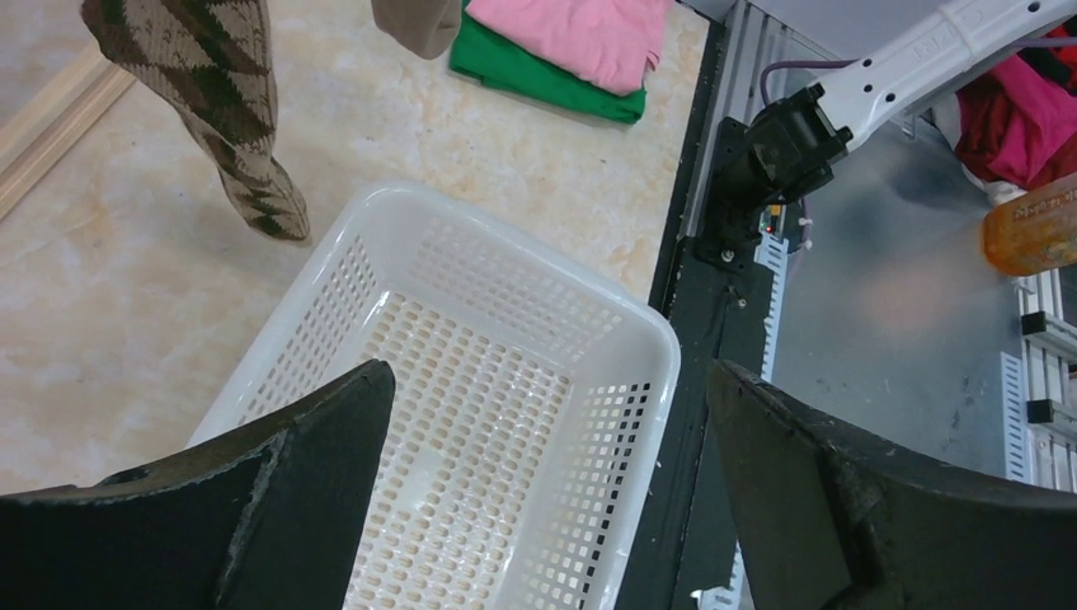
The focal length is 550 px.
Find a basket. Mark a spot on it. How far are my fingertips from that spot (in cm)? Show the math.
Where the fingertips would meet: pixel (547, 376), depth ≈ 14.9 cm
Basket: pixel (532, 356), depth ≈ 48.7 cm
Ahead = object depth - fingertip depth = 48.7 - 14.9 = 33.8 cm
Right of the fingertips ≈ -1.3 cm
Down from the fingertips ≈ 2.6 cm
Total distance = sqrt(ahead^2 + right^2 + down^2) = sqrt(33.8^2 + (-1.3)^2 + 2.6^2) = 33.9 cm
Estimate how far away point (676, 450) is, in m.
0.504
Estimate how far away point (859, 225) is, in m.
0.681
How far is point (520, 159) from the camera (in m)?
0.548
